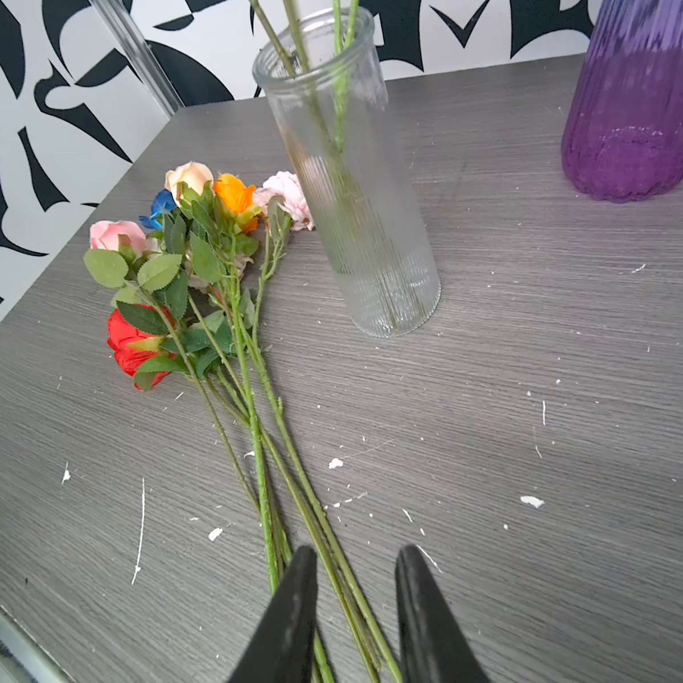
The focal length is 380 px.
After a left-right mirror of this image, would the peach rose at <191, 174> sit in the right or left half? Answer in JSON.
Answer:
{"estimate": "right"}
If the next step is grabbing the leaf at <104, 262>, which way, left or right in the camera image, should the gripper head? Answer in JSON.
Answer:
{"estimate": "left"}
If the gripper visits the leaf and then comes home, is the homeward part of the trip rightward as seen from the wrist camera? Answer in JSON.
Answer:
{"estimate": "yes"}
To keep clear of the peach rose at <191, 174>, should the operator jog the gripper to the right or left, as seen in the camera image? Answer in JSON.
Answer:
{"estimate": "right"}
